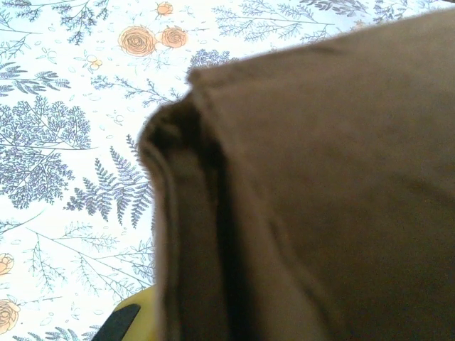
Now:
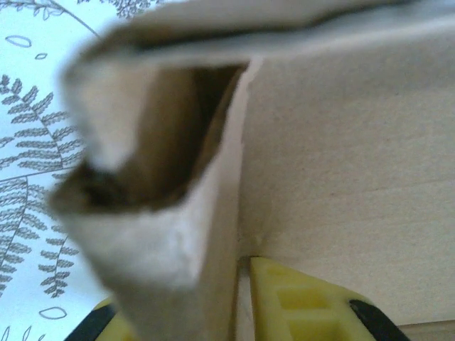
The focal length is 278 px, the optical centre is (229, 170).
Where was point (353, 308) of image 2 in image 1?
on the gripper
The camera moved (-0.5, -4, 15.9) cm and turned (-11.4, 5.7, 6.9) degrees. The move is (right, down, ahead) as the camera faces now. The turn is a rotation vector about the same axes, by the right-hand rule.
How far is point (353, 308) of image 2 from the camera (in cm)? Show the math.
In image 1: it moves with the camera, so can't triangulate
Depth by eye ≈ 6.0 cm
